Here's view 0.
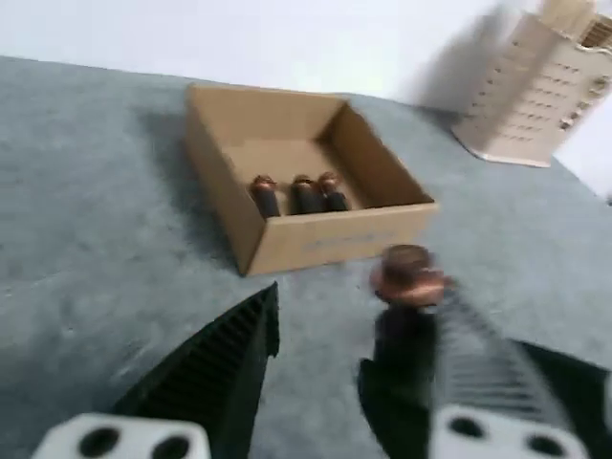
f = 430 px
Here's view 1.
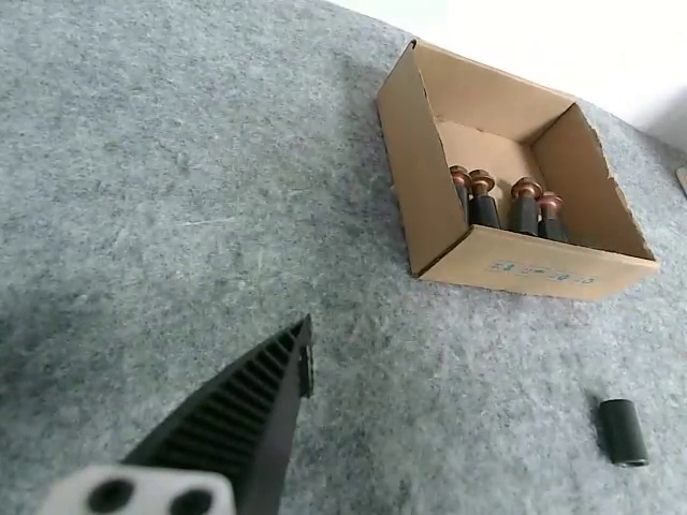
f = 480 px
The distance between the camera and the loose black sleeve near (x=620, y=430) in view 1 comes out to 27.0 cm.
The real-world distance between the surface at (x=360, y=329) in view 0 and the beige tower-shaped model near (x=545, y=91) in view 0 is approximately 39.4 cm.
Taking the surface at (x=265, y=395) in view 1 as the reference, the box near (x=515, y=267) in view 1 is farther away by 17.4 cm.
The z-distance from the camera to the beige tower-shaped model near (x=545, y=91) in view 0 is 50.1 cm.
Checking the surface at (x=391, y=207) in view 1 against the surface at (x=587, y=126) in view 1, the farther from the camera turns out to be the surface at (x=587, y=126) in view 1.
